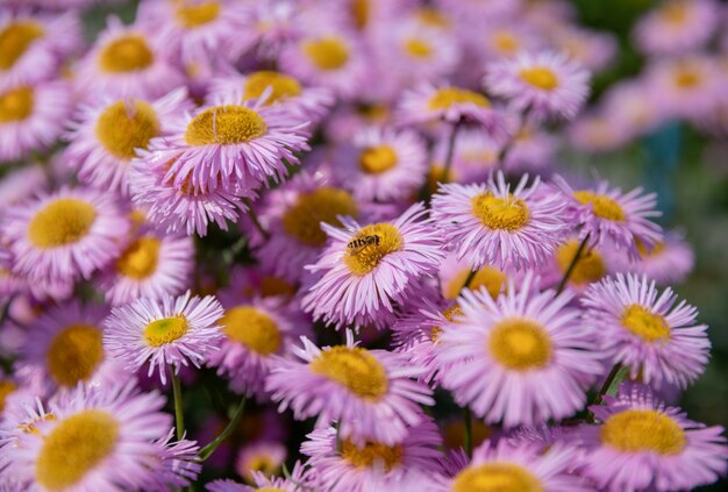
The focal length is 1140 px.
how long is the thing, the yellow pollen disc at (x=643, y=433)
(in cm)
1.7 cm.
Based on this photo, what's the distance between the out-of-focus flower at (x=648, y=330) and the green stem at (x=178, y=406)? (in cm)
10.1 cm.
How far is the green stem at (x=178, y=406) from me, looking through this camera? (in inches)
9.7 in.
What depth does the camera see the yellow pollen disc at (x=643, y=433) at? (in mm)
226 mm.
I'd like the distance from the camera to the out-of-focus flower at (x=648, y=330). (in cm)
23.6 cm.
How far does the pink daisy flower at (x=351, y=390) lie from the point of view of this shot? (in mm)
224 mm.
